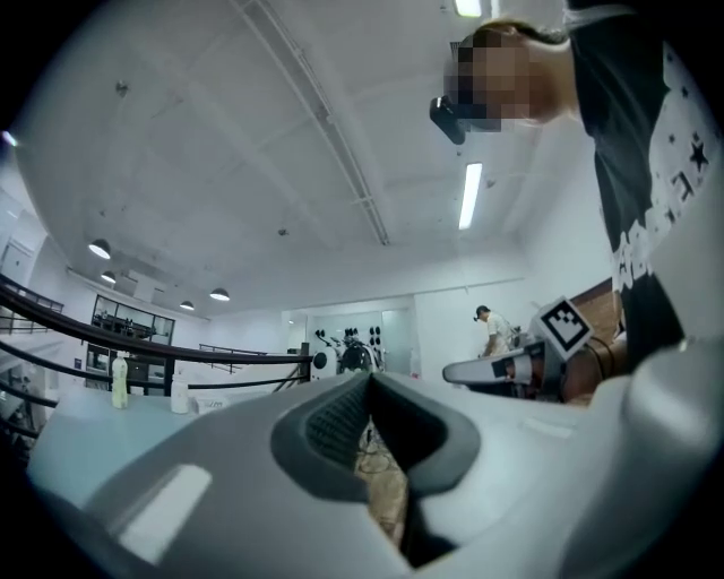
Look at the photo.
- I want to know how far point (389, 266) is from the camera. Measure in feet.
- 12.4 ft
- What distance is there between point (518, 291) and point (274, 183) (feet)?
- 16.5 ft
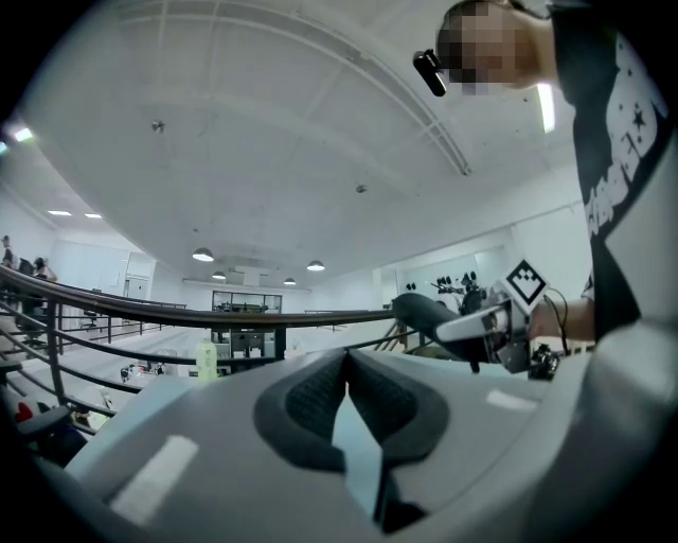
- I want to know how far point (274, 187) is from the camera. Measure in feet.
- 10.0 ft
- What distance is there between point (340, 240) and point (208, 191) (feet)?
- 13.5 ft
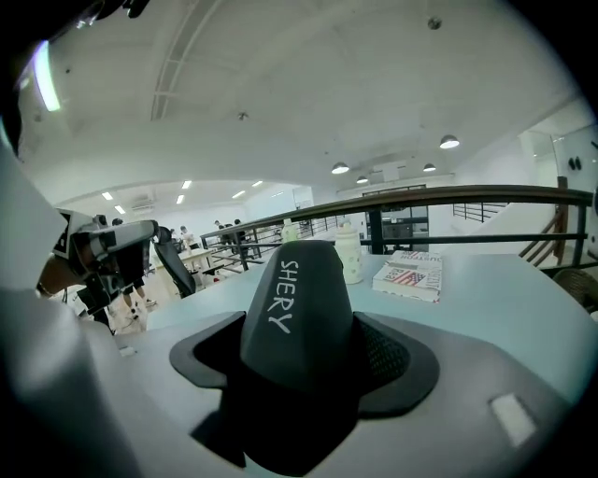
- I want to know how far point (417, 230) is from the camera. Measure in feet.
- 20.9 ft
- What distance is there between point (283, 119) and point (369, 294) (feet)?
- 12.8 ft
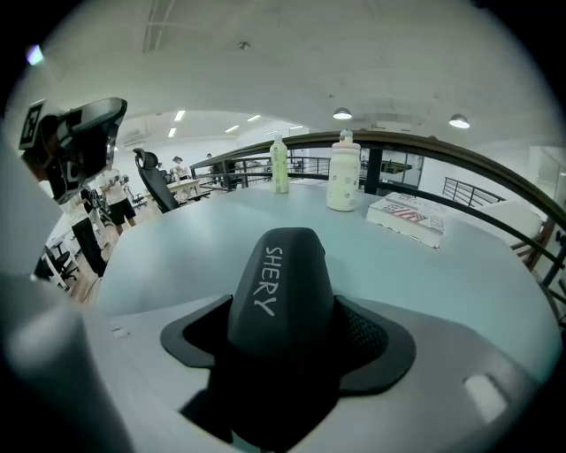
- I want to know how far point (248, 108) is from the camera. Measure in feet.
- 8.7 ft
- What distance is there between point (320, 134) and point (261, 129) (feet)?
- 21.5 ft
